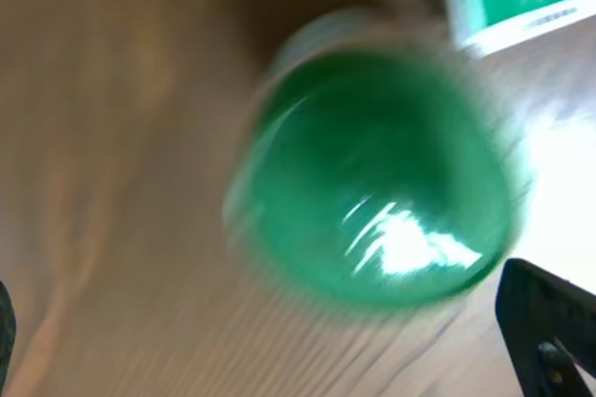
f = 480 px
How far should the hand move laterally to line up with the green-lidded jar near x=376, y=194?
Around 3.1 centimetres right.
Need depth of the green-lidded jar near x=376, y=194 from the camera.
Around 11.2 centimetres.
What is the vertical displacement of the green-lidded jar near x=376, y=194 from the gripper axis in the tool frame?
1.2 centimetres up in the wrist view.
